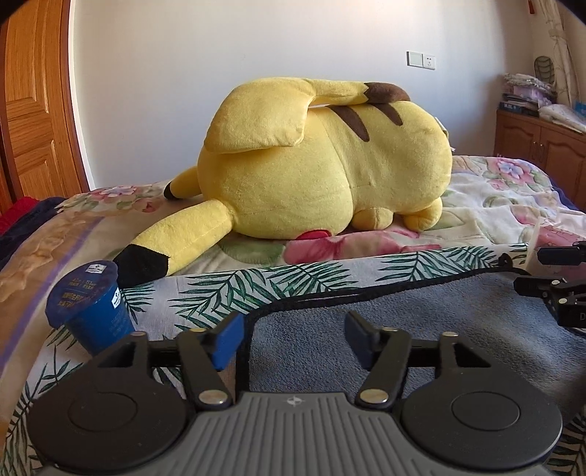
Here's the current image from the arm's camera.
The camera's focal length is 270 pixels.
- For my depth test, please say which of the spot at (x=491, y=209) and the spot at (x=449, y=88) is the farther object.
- the spot at (x=449, y=88)
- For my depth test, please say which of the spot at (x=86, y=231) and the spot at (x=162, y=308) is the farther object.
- the spot at (x=86, y=231)
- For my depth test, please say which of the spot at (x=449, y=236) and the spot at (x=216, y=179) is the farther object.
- the spot at (x=449, y=236)
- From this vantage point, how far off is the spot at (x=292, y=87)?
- around 0.296 metres
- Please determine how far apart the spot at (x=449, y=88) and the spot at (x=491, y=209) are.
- around 1.163 metres
